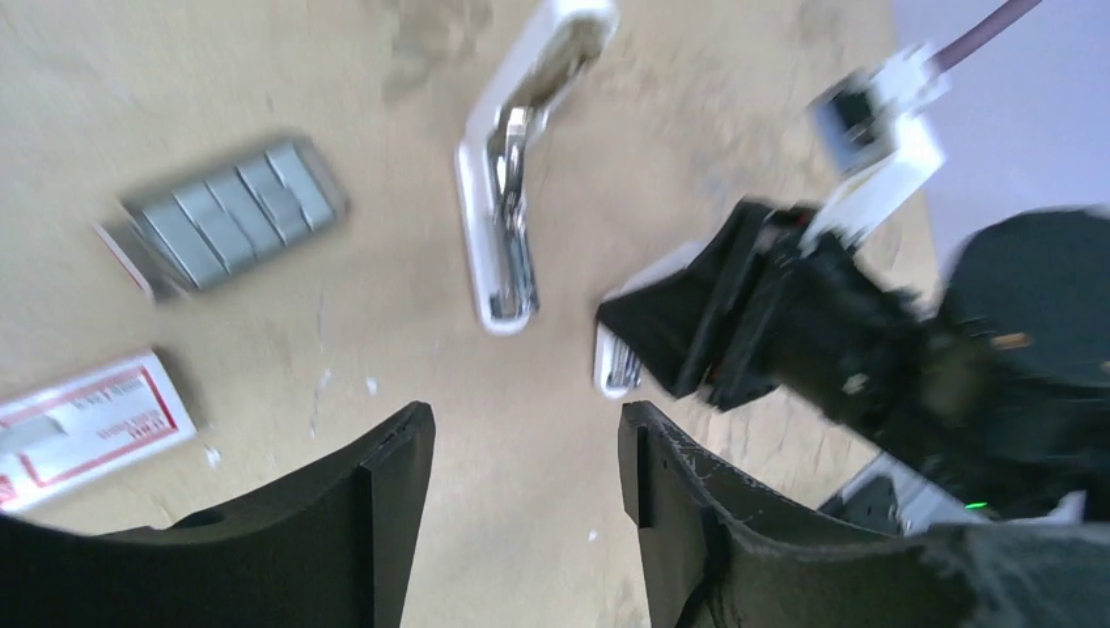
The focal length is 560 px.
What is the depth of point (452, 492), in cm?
29.3
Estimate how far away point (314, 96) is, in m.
0.263
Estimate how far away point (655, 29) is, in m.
0.391
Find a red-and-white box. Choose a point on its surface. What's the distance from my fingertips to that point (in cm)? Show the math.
Where the fingertips would meet: pixel (533, 414), depth: about 14.8 cm
Red-and-white box: pixel (98, 421), depth: about 20.1 cm
Ahead = object depth - fingertip depth = 20.1 - 14.8 = 5.3 cm
Right of the fingertips: about -16.0 cm
Down from the fingertips: about 1.2 cm
Total distance = sqrt(ahead^2 + right^2 + down^2) = sqrt(5.3^2 + (-16.0)^2 + 1.2^2) = 16.9 cm
